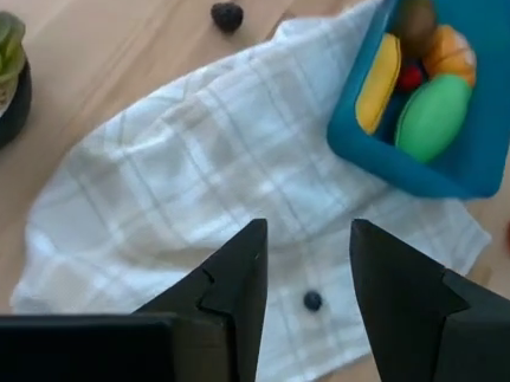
camera depth of the small dark berry at column 226, row 13 = 32 cm
